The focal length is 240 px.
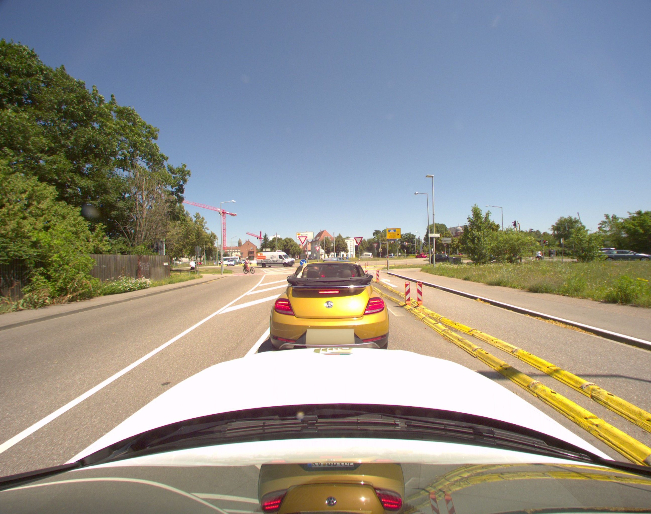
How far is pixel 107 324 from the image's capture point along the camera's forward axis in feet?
20.9

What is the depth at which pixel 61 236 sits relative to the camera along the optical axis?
33.6 feet

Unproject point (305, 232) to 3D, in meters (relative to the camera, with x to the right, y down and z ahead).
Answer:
(-2.58, -2.41, 25.70)

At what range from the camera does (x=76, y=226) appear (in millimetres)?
12559

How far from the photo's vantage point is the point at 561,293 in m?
7.86

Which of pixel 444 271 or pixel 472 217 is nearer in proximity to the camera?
pixel 444 271

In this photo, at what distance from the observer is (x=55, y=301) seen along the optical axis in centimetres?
931

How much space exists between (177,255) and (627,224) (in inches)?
2992

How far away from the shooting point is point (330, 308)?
10.9 feet

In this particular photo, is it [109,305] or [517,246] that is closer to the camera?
[109,305]

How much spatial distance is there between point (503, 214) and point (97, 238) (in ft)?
180

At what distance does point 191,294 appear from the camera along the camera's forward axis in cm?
1183

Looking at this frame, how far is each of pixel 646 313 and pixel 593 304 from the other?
3.36 ft

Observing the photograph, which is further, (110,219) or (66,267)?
(110,219)

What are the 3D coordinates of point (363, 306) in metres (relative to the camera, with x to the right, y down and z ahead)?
(0.48, 0.71, 3.48)

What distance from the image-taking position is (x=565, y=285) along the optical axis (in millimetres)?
8038

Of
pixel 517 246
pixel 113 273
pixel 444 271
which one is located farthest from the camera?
pixel 517 246

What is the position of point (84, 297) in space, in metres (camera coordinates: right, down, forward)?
(-10.95, 1.84, 10.85)

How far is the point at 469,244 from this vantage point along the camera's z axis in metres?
22.9

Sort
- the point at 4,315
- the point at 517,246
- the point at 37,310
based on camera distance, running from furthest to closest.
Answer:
the point at 517,246 > the point at 37,310 > the point at 4,315

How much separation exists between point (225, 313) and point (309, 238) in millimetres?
19086

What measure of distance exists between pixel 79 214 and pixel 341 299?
16138mm

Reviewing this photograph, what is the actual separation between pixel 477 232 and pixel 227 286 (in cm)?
2181
